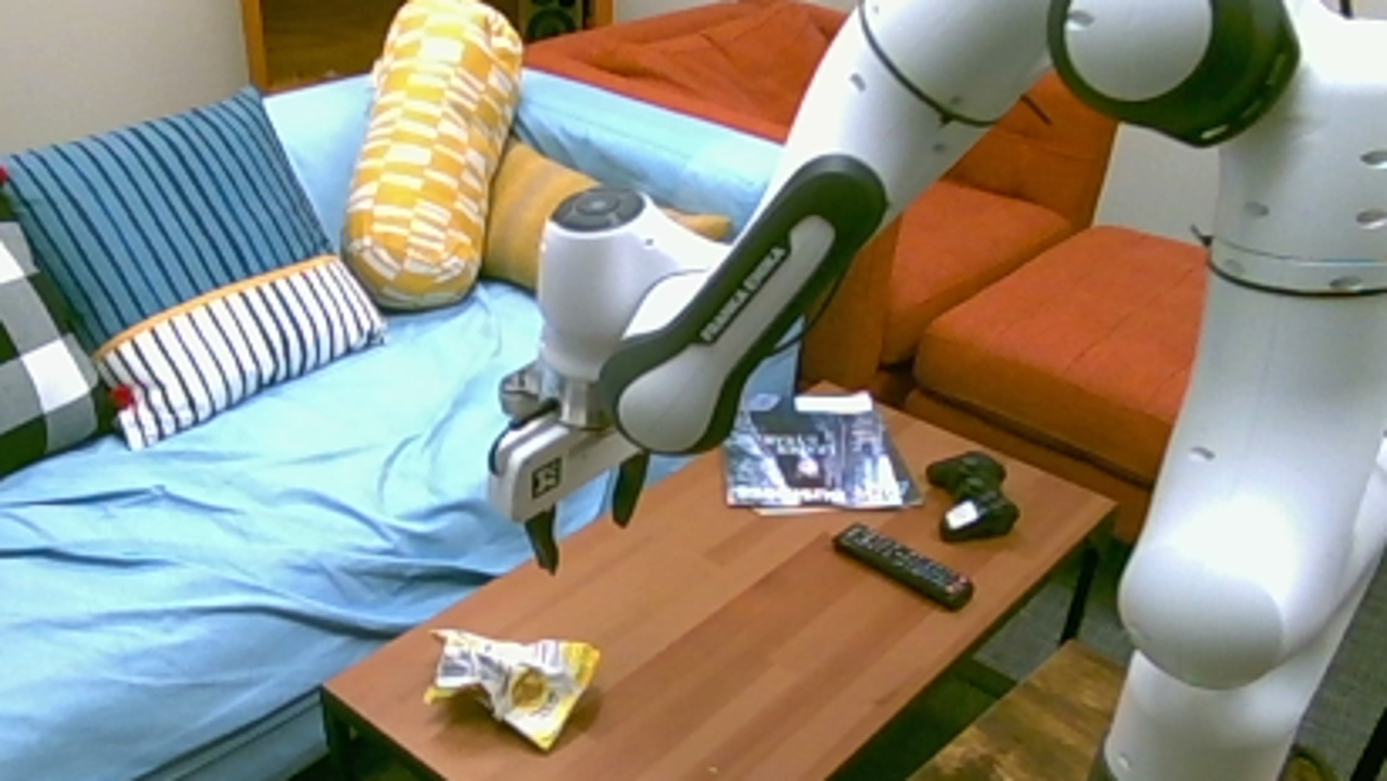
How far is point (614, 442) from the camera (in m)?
1.112
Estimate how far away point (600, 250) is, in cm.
94.1
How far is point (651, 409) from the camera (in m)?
0.900
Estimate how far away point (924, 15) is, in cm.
74.1
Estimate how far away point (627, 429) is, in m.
0.920
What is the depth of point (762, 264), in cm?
82.6
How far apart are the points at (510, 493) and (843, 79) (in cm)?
41.4
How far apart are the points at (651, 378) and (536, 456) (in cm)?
17.9
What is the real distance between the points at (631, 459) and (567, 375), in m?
0.159
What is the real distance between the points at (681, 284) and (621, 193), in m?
0.083
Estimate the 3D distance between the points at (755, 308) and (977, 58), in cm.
19.3
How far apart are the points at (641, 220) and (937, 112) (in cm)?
23.8
